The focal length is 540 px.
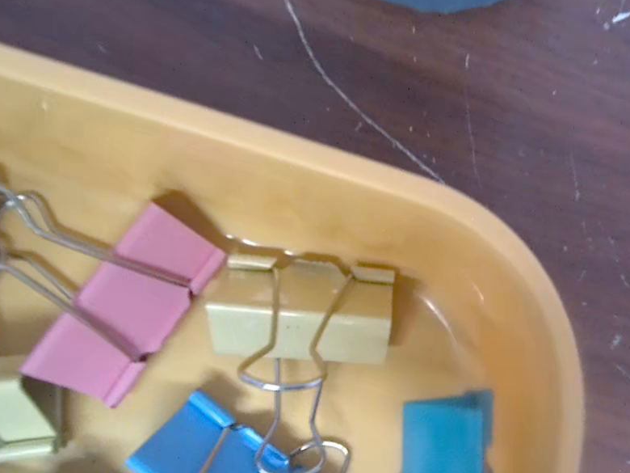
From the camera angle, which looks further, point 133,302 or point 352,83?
point 352,83

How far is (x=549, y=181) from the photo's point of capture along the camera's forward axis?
0.644ft

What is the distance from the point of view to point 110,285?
17.8 cm

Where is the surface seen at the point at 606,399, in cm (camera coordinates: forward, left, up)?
(18.0, -10.8, -5.7)

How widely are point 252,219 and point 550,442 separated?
0.110 meters

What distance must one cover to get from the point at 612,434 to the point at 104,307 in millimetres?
173

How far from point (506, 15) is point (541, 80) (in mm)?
28

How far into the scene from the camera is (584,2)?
20.9 centimetres

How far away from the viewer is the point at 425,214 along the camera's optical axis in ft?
0.442

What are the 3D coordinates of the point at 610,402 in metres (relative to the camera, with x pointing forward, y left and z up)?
(0.180, -0.109, -0.058)

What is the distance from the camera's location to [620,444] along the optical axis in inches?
6.98

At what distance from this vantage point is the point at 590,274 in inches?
7.45

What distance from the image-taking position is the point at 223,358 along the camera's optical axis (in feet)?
0.624

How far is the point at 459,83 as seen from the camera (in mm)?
204

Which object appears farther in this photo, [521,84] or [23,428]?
[521,84]

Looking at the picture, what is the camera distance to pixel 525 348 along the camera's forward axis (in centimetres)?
14.0

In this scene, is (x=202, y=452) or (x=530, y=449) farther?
(x=202, y=452)

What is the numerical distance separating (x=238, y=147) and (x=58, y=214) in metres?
0.088

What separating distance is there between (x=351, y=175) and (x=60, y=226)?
0.357 ft

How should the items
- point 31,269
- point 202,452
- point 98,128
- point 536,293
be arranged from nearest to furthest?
1. point 536,293
2. point 98,128
3. point 202,452
4. point 31,269

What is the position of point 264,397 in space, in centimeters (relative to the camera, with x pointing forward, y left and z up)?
(18.7, 1.4, -4.9)

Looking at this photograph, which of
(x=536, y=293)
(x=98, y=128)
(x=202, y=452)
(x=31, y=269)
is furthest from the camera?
(x=31, y=269)

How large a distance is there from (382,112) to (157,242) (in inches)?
3.38
